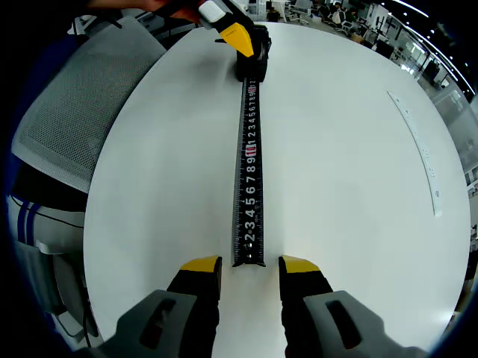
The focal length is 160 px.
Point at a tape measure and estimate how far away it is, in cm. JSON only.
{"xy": [248, 230], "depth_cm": 11.8}
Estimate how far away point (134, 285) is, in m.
0.12
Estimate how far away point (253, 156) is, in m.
0.15
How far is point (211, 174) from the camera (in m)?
0.15
